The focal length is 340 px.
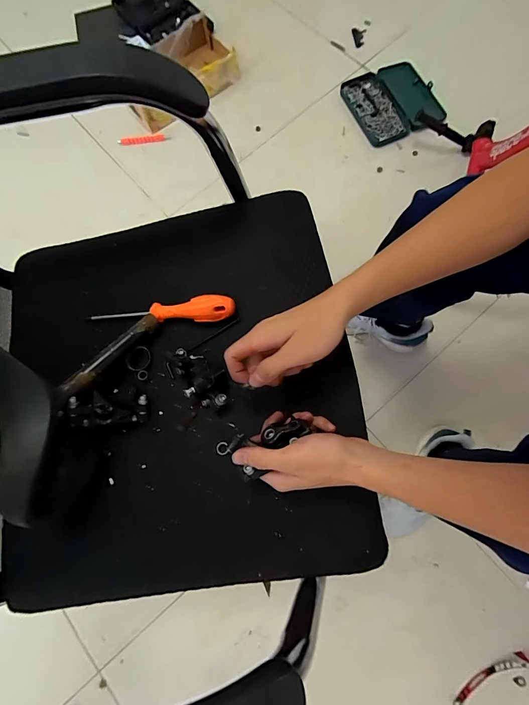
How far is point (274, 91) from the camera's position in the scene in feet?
3.559

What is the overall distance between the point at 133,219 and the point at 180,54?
571 millimetres

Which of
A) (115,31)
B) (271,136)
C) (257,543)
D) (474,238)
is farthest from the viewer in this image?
(115,31)

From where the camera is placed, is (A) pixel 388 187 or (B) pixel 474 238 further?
(A) pixel 388 187

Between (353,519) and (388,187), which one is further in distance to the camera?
(388,187)

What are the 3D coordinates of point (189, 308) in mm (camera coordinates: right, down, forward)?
(-92, -54, 422)

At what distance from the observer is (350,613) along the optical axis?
723 mm

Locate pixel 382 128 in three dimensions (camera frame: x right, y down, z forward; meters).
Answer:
(0.350, -0.666, 1.022)

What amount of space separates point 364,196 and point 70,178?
0.844 m

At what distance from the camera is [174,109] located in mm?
332

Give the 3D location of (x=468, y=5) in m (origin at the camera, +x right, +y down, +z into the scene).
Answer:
(0.671, -1.141, 1.130)

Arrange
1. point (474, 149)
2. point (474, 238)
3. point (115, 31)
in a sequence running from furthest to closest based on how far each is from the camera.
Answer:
point (115, 31) → point (474, 149) → point (474, 238)

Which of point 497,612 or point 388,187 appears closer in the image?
point 497,612

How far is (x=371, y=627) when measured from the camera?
72.4 centimetres

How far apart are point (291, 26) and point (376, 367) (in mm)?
1097

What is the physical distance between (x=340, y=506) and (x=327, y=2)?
59.16 inches

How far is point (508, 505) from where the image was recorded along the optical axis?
0.275 m

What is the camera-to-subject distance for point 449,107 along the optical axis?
45.76 inches

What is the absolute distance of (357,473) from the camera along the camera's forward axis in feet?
0.992

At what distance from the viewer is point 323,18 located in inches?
43.19

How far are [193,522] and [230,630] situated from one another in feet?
1.871

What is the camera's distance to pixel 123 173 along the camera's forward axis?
1.053m

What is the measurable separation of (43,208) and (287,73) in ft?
2.782
